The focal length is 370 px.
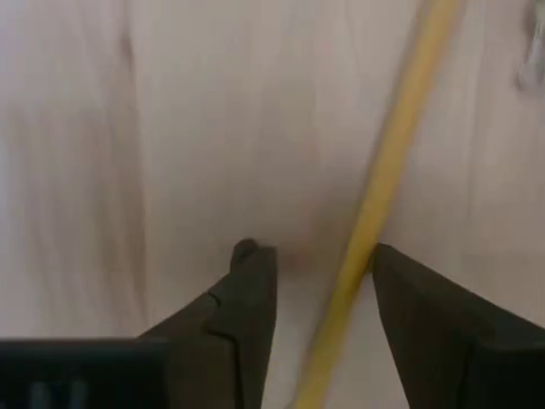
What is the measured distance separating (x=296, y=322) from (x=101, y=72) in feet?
0.275

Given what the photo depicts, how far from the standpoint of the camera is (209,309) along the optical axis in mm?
67

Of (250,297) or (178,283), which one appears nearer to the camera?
(250,297)

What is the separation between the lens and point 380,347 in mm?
109

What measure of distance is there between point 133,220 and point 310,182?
48 millimetres

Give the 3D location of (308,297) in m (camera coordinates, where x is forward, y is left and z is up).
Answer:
(0.105, -0.010, -0.027)

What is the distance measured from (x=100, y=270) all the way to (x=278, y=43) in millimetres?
76

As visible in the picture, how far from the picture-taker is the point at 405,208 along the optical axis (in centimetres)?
10.1

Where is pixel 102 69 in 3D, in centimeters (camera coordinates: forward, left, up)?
(9.3, 4.2, 3.3)

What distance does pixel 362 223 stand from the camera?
0.102 metres

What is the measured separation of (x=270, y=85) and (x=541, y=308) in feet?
0.346

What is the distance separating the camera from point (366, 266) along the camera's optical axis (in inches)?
4.09

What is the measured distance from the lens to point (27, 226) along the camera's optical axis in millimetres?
100

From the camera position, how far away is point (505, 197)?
0.332 feet

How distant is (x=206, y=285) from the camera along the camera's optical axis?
103 mm

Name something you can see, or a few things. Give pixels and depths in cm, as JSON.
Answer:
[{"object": "yellow pencil", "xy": [382, 194], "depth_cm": 10.0}]

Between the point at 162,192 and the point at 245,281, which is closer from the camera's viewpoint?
the point at 245,281
